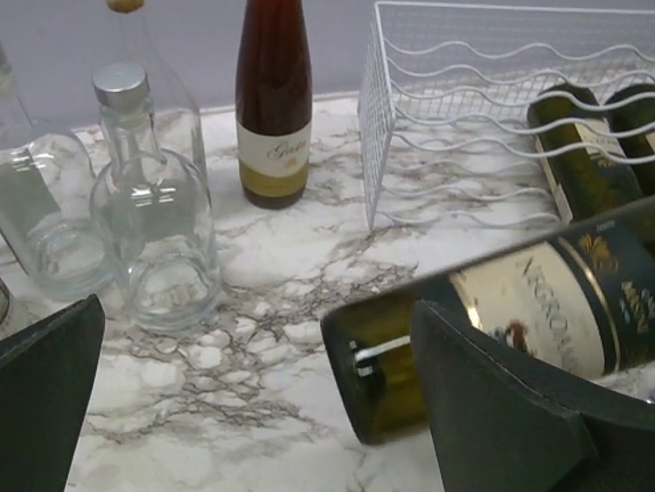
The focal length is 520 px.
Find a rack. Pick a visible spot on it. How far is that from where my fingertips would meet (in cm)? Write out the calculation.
Where the fingertips would meet: at (255, 313), depth ≈ 14.9 cm
Rack: at (439, 173), depth ≈ 61.3 cm
Ahead = object depth − fingertip depth = 61.3 − 14.9 = 46.4 cm
Right of the fingertips ≈ 19.5 cm
Down from the fingertips ≈ -10.5 cm
Distance = √(ahead² + right² + down²) = √(46.4² + 19.5² + (-10.5)²) = 51.4 cm
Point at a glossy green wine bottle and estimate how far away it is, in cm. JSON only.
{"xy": [589, 184], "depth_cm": 50.7}
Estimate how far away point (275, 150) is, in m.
0.506
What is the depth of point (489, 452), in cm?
9.6
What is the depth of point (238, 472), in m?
0.403
